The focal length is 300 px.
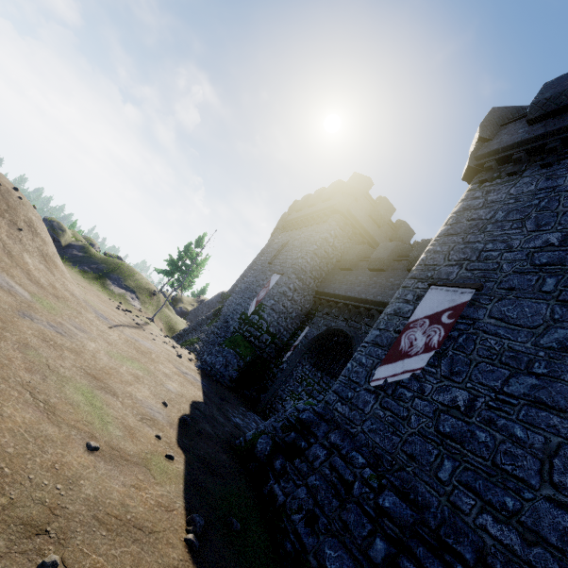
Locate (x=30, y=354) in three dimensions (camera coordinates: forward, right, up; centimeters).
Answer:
(635, -544, -151)

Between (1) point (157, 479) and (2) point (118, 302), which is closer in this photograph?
(1) point (157, 479)

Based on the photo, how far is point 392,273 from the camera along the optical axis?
16.2 m

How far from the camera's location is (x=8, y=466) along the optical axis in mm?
3785

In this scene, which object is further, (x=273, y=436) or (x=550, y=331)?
(x=273, y=436)

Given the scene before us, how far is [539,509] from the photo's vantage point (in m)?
5.00

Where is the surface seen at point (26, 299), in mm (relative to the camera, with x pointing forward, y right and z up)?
(8842, -7684, -468)

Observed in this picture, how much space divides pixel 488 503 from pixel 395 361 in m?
3.90

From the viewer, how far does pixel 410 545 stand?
5647 mm

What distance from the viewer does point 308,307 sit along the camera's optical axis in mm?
21371

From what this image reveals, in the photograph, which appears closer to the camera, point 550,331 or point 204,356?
point 550,331

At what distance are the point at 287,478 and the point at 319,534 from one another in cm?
182

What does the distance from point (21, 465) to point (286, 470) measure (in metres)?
6.43

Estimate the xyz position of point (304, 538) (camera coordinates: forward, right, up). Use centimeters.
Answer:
(659, 44, -555)

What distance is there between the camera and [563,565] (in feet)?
14.6

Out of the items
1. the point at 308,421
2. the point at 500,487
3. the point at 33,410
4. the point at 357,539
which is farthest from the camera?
the point at 308,421

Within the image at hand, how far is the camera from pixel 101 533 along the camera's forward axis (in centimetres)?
384

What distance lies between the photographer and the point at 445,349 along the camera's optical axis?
8.20 m

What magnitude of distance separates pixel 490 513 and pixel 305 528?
12.3 feet

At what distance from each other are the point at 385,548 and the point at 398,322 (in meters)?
6.08

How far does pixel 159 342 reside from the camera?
17803 millimetres

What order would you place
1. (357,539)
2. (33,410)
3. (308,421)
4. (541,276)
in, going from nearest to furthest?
(33,410) → (357,539) → (541,276) → (308,421)

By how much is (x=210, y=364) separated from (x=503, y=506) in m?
15.1
